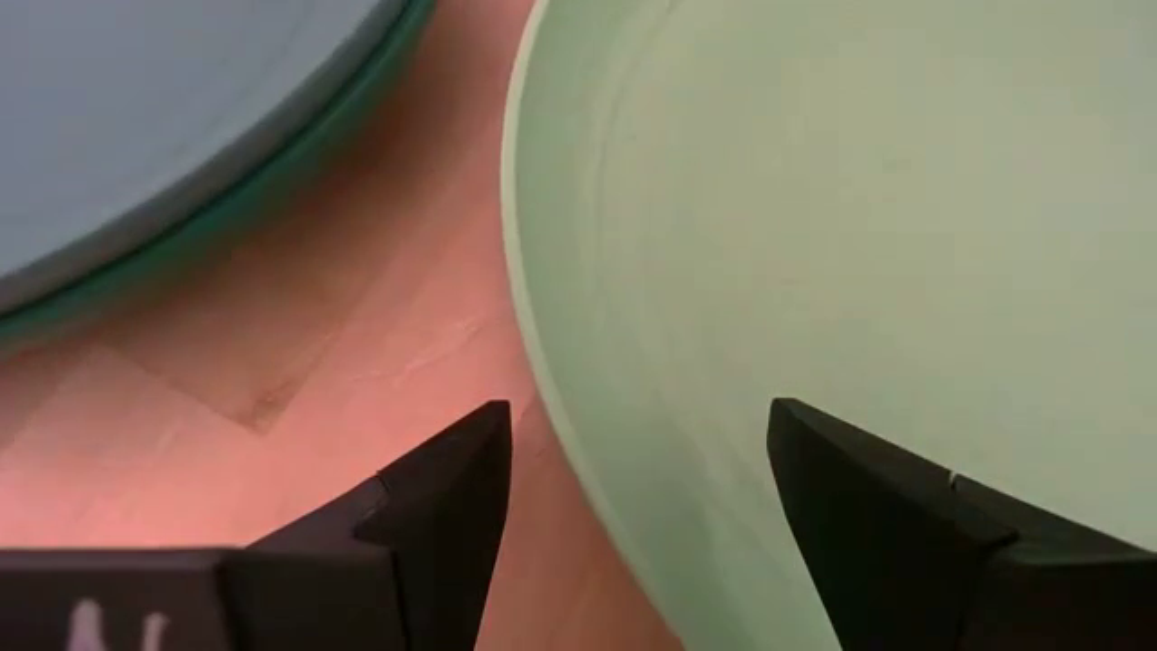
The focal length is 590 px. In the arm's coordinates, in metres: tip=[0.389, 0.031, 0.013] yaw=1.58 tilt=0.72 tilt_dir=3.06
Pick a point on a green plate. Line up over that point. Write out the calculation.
Green plate: pixel (828, 187)
Spot straight below the gripper: (627, 445)
Gap right in the picture ≈ 0.054 m
Gap up in the picture ≈ 0.066 m
Picture right, in the arm's axes = (cos(yaw), sin(yaw)) = (cos(1.58), sin(1.58)) = (-0.009, 1.000)
Picture up, in the arm's axes = (-sin(yaw), cos(yaw)) = (-1.000, -0.009)
Move = gap right × picture right + gap up × picture up = 0.054 × (-0.009, 1.000) + 0.066 × (-1.000, -0.009) = (-0.066, 0.053) m
New position = tip + move = (0.389, 0.031) + (-0.066, 0.053) = (0.323, 0.084) m
Length of the move = √((-0.066)² + 0.053²) = 0.085 m
Lined up to begin with (within 0.02 m)? 0.085 ≥ 0.02, so no
